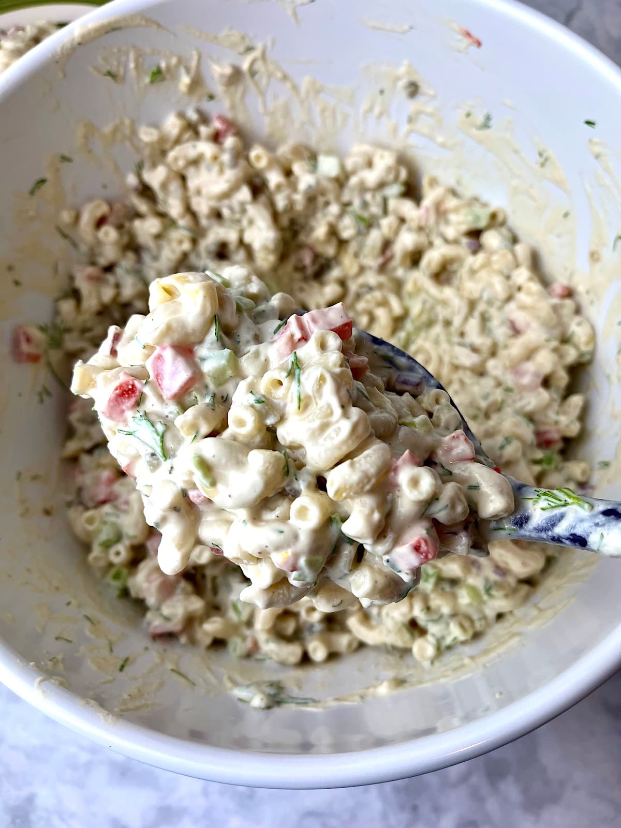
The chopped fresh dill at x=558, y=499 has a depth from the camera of 26 centimetres.
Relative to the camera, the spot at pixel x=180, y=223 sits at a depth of 36 centimetres.
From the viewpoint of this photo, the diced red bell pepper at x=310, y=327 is 27 centimetres away.
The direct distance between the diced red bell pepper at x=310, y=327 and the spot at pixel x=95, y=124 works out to 13 centimetres.
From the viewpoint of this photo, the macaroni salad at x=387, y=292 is 36 centimetres away.
